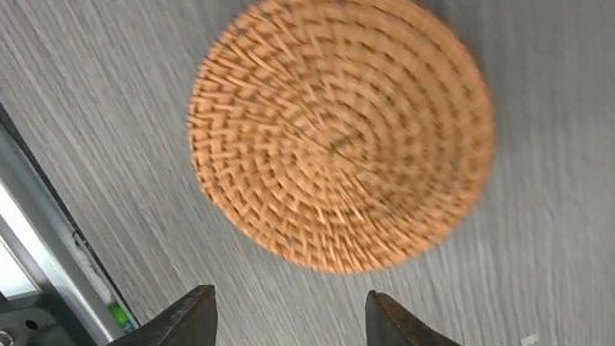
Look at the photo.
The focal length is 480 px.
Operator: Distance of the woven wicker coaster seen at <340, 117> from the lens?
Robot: I'd say 15.0 cm.
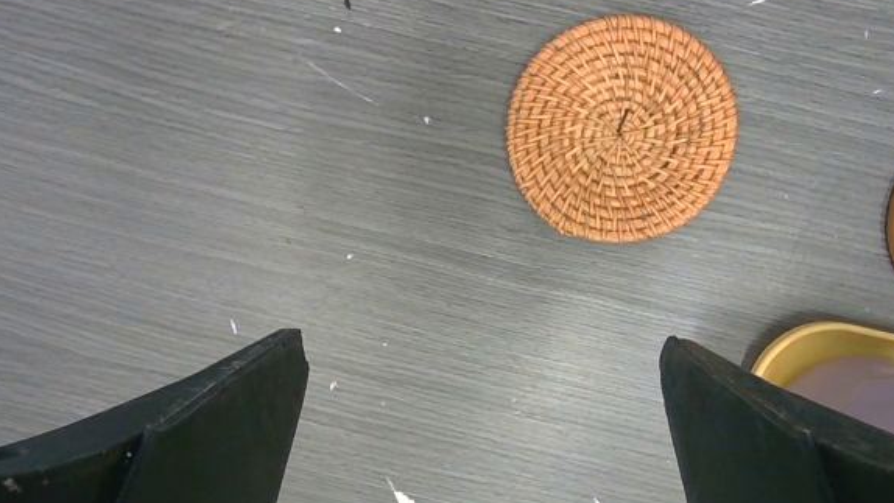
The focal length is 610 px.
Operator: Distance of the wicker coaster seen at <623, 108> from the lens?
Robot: I'd say 26.3 cm.
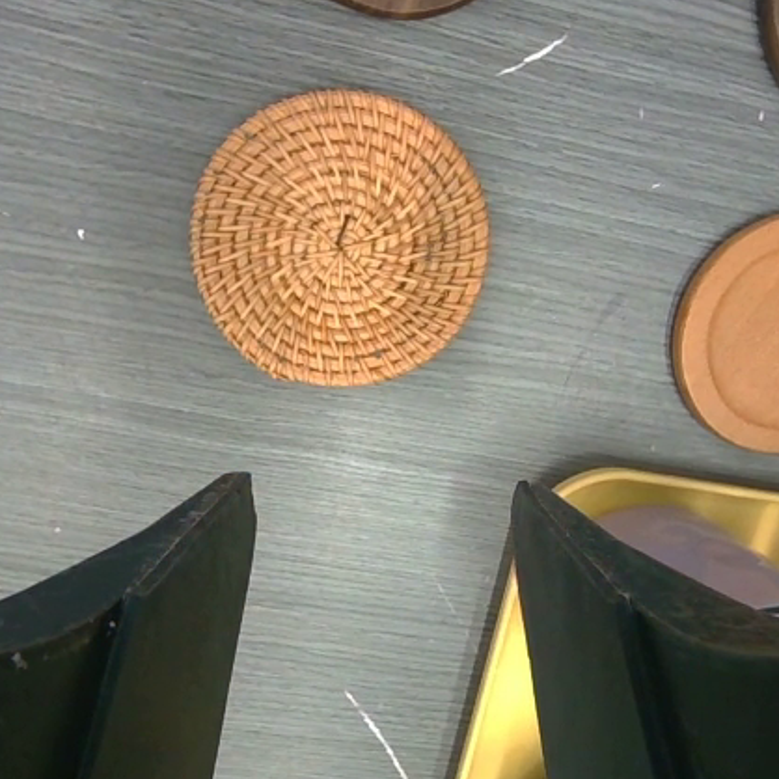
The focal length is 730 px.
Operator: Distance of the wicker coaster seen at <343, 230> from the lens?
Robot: I'd say 24.0 cm.
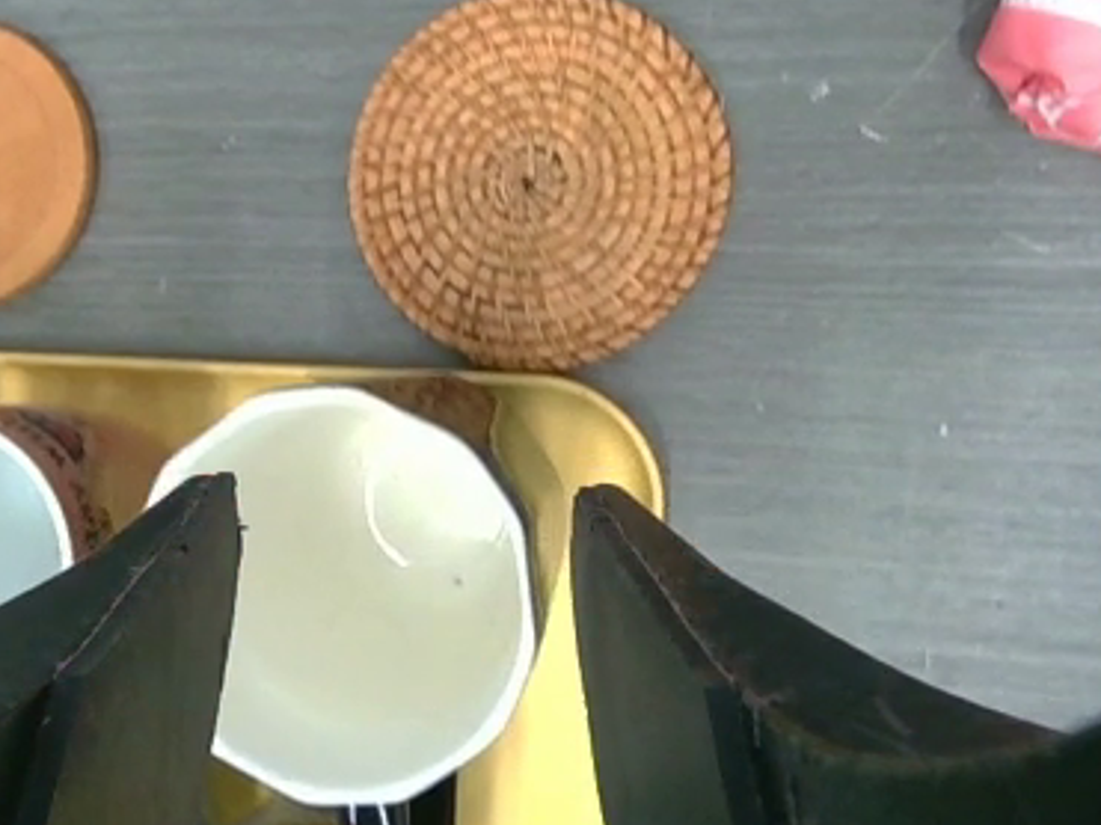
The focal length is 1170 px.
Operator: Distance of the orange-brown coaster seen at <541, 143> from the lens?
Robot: I'd say 32.5 cm.
